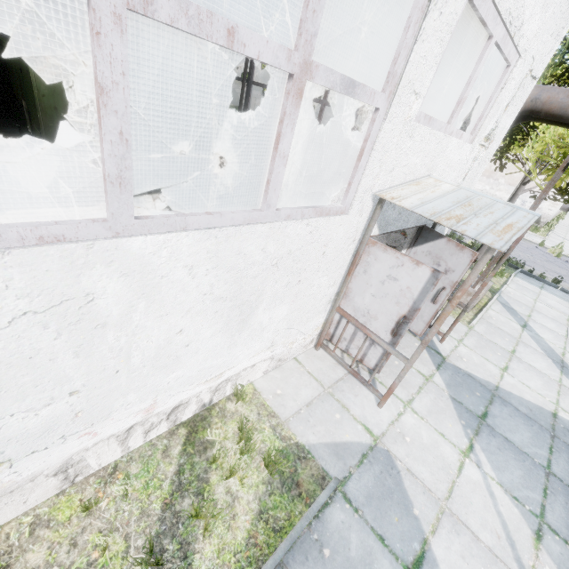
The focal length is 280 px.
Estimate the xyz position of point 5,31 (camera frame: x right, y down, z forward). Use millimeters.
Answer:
(-11917, -10815, 12164)

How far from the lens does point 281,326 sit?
4098 millimetres

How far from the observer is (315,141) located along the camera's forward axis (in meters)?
9.66

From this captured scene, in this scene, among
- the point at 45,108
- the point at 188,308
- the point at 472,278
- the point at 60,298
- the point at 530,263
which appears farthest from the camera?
the point at 530,263

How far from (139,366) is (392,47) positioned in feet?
12.7

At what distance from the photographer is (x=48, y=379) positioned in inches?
81.4

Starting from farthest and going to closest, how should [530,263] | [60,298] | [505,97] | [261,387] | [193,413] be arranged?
[530,263], [505,97], [261,387], [193,413], [60,298]

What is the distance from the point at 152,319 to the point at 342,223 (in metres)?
2.50

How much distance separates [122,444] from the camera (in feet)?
10.1

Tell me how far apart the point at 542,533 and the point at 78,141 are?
11.5 m

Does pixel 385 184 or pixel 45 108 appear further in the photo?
pixel 45 108

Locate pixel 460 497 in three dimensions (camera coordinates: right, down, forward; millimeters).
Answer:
(2332, 2814, 3760)

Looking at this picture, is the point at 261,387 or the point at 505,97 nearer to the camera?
the point at 261,387

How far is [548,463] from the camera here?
14.9ft

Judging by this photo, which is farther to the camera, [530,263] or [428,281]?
[530,263]

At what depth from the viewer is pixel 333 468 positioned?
366cm

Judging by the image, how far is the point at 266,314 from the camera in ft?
11.9

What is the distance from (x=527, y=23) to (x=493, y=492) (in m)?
6.66

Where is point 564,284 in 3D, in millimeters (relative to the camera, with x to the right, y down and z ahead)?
(12661, -20, 12883)

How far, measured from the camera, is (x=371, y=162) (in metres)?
3.34

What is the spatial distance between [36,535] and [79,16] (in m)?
10.6

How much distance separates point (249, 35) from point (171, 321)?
2.20m

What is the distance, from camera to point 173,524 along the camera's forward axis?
111 inches
